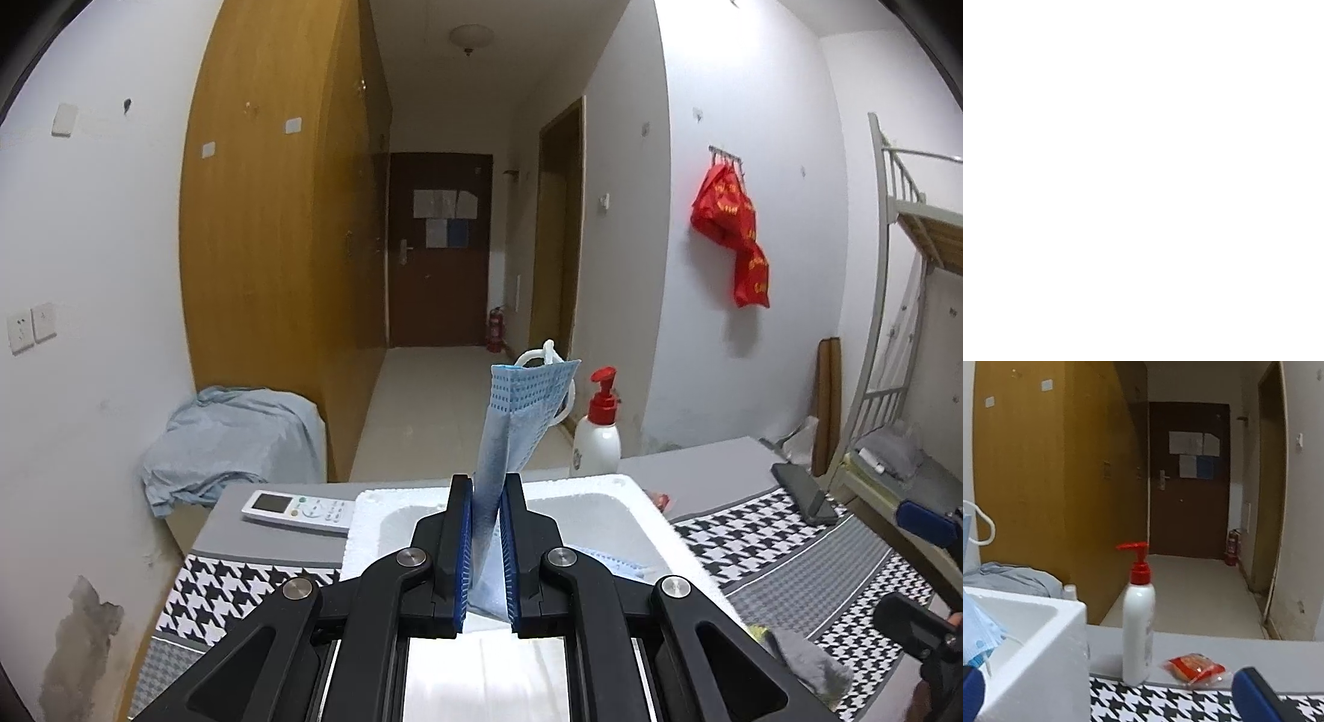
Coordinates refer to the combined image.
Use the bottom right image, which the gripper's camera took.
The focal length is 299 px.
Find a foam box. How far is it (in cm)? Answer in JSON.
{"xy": [1029, 690], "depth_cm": 19.7}
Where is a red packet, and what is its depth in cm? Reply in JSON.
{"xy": [1195, 668], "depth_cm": 40.7}
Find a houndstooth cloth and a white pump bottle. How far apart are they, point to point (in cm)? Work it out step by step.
Houndstooth cloth: pixel (1180, 719), depth: about 34.2 cm
White pump bottle: pixel (1139, 626), depth: about 37.7 cm
Difference in the image plane: about 12.8 cm
Depth difference = 37.7 - 34.2 = 3.5 cm
Total distance = sqrt(difference in the image plane^2 + depth difference^2) = sqrt(12.8^2 + 3.5^2) = 13.3 cm
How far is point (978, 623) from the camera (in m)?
0.23
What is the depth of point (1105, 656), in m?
0.48
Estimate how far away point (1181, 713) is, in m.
0.35
